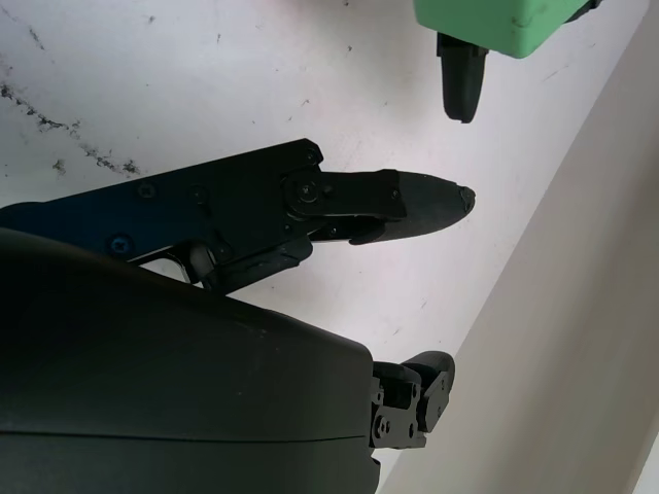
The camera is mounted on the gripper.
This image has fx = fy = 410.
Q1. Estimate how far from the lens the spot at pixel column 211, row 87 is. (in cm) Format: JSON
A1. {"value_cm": 20.1}

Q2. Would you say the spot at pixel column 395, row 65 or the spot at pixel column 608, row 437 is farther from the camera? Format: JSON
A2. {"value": "spot at pixel column 608, row 437"}

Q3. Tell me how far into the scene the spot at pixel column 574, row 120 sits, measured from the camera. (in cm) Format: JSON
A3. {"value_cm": 66.0}

